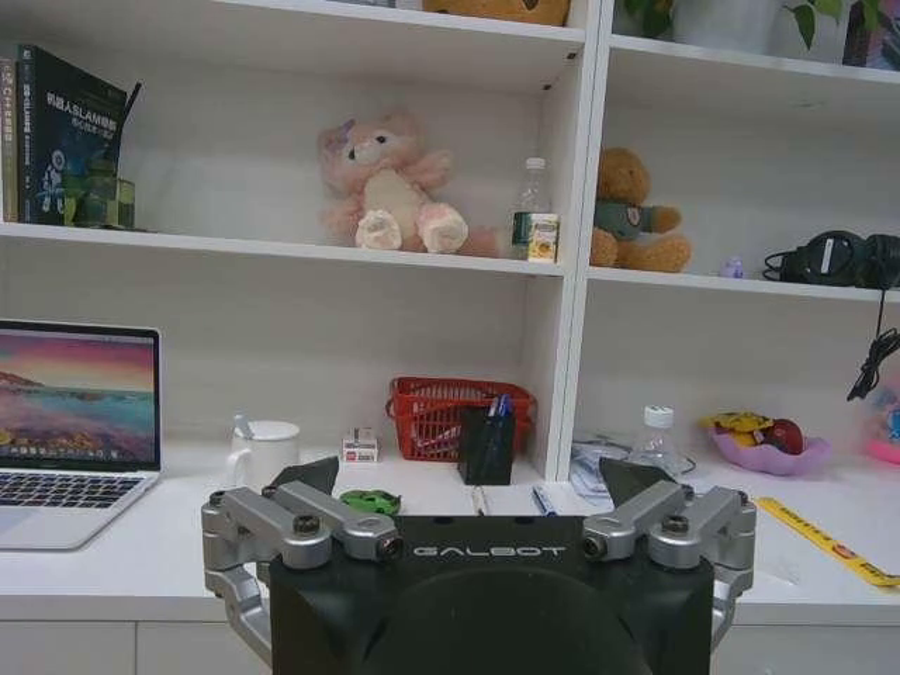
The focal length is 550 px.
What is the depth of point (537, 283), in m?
1.001
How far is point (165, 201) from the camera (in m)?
1.007
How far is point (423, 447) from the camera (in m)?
0.932
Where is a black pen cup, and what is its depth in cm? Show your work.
Pixel: (487, 443)
Opposite edges: (483, 484), (489, 411)
Size in pixels = sqrt((489 - 483)**2 + (484 - 411)**2) = 73 px
Real size ~ 11.4 cm
Distance = focal length * real size / size in pixels = 550 * 11.4 / 73 = 85.9 cm
